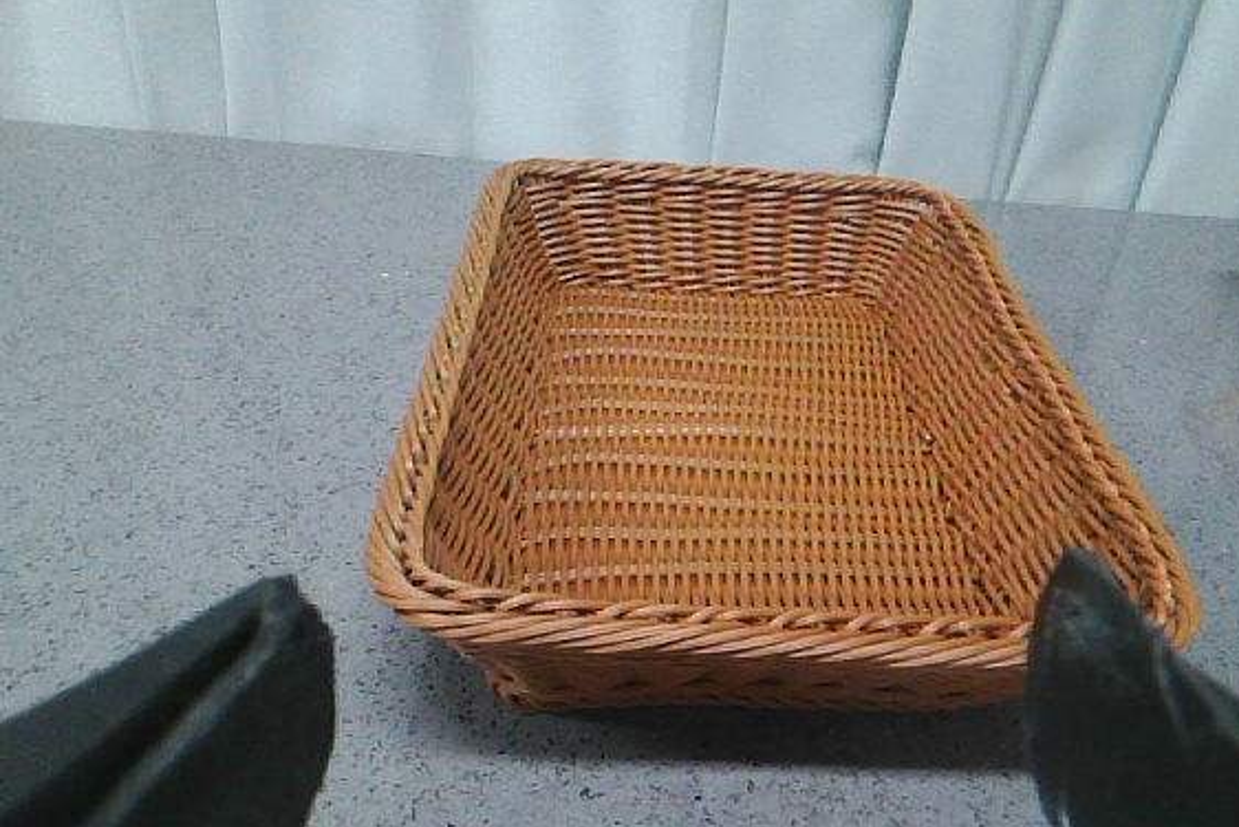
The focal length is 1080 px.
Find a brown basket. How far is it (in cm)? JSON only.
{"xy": [752, 442], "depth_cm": 45.9}
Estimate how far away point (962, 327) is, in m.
0.48
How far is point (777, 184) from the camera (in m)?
0.56
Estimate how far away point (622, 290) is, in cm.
56.4
